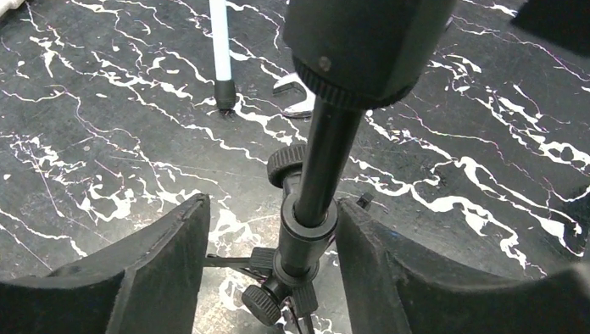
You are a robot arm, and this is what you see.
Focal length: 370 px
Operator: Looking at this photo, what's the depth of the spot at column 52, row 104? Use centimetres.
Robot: Approximately 32.0 centimetres.
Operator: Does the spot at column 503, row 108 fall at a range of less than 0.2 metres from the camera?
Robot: no
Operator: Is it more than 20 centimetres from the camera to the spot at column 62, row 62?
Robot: yes
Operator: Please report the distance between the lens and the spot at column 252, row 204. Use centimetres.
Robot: About 29.0 centimetres from the camera.
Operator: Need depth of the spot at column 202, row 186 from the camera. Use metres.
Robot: Depth: 0.294 metres.
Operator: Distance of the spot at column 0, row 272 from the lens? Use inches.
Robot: Estimated at 9.9 inches.
